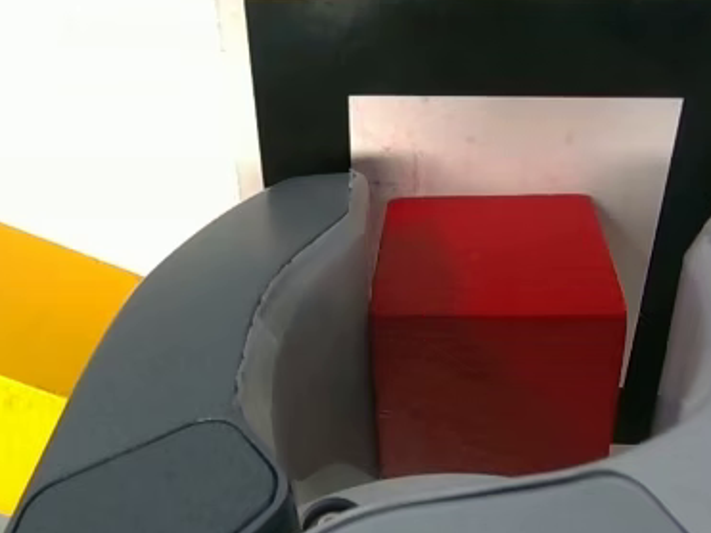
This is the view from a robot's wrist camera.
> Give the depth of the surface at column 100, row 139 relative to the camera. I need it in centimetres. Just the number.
15.1
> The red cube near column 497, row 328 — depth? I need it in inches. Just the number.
4.6
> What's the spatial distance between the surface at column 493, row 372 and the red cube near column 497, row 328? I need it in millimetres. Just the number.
8
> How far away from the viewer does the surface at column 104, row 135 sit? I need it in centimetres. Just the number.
15.1
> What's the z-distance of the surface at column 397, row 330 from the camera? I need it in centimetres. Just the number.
11.9
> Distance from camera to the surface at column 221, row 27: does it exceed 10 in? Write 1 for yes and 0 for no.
0
